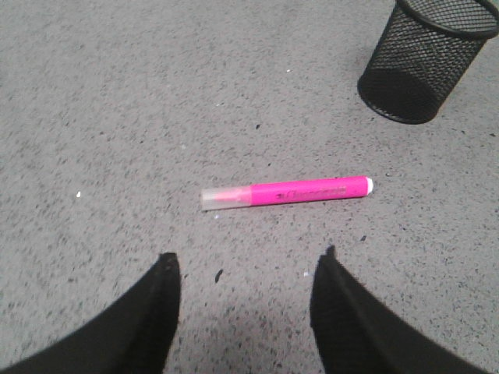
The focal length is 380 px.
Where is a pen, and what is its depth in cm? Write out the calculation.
Location: (266, 194)
Opposite edges: (201, 199), (372, 185)
Apparent size = sqrt((372 - 201)^2 + (199 - 185)^2) = 172 px
Physical size ≈ 13.1 cm
Depth = focal length * physical size / apparent size = 380 * 13.1 / 172 = 28.9 cm
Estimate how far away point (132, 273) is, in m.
0.239
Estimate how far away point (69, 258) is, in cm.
23.9
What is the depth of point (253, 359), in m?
0.219
